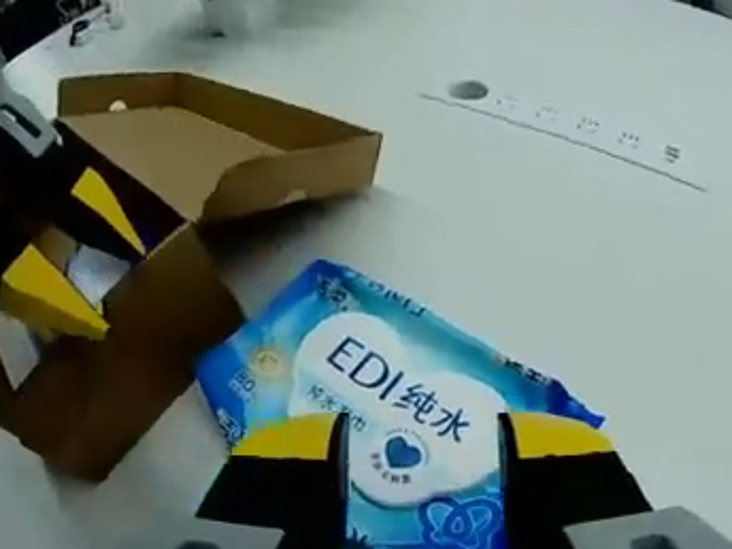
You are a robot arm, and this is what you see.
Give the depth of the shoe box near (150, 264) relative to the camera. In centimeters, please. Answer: Maybe 20.4cm.
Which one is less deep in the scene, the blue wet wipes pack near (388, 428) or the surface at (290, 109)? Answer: That's the blue wet wipes pack near (388, 428).
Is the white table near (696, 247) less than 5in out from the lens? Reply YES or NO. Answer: NO.
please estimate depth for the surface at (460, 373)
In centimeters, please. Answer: Roughly 20.2cm from the viewpoint.
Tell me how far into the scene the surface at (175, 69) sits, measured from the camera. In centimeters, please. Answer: It's roughly 59.9cm from the lens.
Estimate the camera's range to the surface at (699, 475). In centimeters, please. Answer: Roughly 17.1cm from the viewpoint.
